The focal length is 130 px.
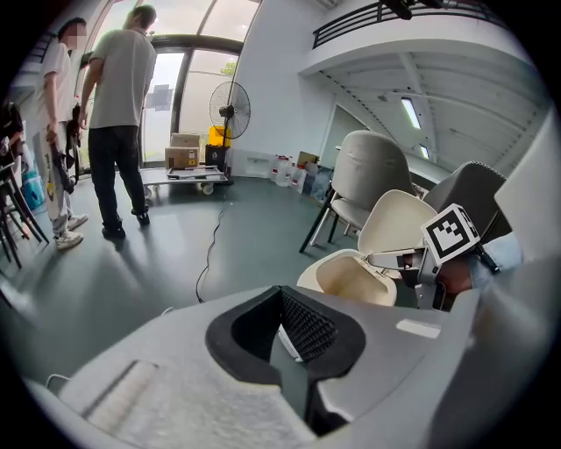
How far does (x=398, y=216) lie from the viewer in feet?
0.960

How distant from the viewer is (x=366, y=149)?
370 mm

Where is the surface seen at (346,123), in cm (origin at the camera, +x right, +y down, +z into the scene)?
(189.7, -286.9, 306.1)

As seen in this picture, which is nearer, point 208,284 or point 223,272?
point 208,284

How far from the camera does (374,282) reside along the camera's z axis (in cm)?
34.8

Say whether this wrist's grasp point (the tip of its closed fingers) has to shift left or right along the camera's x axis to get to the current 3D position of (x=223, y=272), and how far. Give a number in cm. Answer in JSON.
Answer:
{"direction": "left", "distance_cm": 32.2}

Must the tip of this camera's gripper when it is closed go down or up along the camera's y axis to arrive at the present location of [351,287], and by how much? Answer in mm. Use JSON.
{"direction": "down", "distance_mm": 181}

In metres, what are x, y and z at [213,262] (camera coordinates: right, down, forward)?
(-0.388, 0.231, 0.704)

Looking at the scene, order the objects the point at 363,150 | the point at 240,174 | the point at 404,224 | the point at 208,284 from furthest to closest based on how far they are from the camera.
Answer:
1. the point at 240,174
2. the point at 208,284
3. the point at 363,150
4. the point at 404,224

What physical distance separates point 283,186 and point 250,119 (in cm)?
144.8

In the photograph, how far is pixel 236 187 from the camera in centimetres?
190.0

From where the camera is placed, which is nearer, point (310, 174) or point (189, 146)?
point (189, 146)

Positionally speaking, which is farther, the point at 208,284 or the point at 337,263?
the point at 208,284

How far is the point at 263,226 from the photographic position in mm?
1156

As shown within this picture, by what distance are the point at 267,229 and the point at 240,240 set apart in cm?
28.2

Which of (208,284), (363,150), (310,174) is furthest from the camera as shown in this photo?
(310,174)

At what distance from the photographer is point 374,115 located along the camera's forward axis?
300.4cm

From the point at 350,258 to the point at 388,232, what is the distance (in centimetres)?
14.4

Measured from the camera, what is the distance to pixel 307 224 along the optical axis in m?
1.387

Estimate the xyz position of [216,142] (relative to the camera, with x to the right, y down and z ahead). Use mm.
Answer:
(-1143, -1444, 2041)

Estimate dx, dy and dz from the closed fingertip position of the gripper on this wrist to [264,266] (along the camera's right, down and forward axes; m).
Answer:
(-0.107, 0.210, 0.669)

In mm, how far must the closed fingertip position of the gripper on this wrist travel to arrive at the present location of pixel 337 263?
335

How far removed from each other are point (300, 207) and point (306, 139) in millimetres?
2095

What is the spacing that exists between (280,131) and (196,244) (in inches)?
107.03

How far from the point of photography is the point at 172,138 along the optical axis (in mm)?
1574

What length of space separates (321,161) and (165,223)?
363.5 cm

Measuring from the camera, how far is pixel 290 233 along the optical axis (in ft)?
3.789
